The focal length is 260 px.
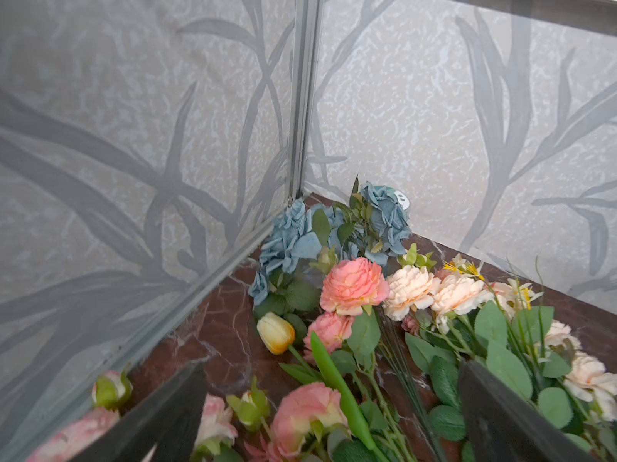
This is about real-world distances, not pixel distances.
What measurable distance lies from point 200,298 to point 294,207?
17.3 centimetres

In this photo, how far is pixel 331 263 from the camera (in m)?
0.32

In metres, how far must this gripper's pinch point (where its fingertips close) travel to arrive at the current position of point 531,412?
0.06

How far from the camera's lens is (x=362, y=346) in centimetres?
26.7

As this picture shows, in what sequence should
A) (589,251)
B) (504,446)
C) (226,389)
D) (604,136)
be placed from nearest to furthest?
1. (504,446)
2. (226,389)
3. (604,136)
4. (589,251)

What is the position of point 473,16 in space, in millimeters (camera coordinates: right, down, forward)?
(236, -286, 346)

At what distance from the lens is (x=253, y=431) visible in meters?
0.23

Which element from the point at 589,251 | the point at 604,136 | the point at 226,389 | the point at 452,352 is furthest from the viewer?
the point at 589,251

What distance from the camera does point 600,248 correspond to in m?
0.40

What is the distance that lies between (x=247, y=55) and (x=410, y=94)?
0.27 meters

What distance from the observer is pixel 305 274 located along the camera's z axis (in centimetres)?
34.1

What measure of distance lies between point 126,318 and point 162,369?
100 mm

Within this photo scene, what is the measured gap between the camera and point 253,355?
1.009ft

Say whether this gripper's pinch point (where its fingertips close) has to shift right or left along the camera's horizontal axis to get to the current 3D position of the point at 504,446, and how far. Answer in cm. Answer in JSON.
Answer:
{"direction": "right", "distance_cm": 4.5}

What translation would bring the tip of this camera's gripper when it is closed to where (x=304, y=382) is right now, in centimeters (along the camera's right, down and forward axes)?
(-1.1, 9.9, 17.8)

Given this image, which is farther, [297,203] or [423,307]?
[297,203]

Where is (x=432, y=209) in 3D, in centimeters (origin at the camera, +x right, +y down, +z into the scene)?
(25.5, -4.1, 50.8)

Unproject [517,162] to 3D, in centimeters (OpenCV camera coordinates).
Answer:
(35.3, -10.8, 40.4)

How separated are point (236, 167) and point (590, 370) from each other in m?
0.54

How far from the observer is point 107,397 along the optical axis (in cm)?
23.5

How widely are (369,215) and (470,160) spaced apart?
260 mm

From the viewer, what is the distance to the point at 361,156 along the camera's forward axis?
1.716ft

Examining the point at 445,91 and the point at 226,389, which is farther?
the point at 445,91

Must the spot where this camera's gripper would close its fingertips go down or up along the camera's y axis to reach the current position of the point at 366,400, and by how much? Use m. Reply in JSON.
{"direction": "down", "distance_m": 0.108}

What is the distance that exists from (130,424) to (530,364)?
37.2cm

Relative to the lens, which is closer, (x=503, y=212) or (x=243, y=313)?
(x=243, y=313)

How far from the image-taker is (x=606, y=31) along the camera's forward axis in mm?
294
